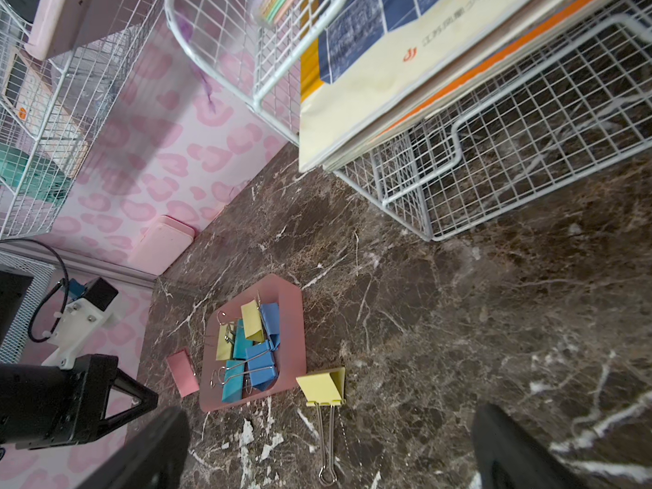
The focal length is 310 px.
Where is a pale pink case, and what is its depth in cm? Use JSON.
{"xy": [167, 239], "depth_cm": 74.5}
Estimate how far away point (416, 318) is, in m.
0.285
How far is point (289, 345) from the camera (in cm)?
35.7
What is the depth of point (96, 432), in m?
0.264
